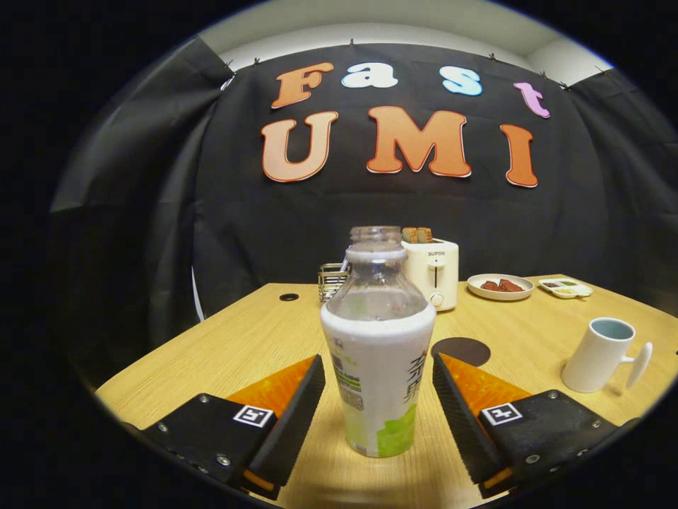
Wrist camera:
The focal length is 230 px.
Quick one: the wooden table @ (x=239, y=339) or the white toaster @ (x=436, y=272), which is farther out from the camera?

The white toaster

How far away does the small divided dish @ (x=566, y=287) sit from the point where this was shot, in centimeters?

37.7 cm

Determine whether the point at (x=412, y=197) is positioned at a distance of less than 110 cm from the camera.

Yes

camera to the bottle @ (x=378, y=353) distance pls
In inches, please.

3.8 in

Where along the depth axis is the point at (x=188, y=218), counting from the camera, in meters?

0.731 m

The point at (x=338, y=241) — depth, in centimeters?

71.8 cm

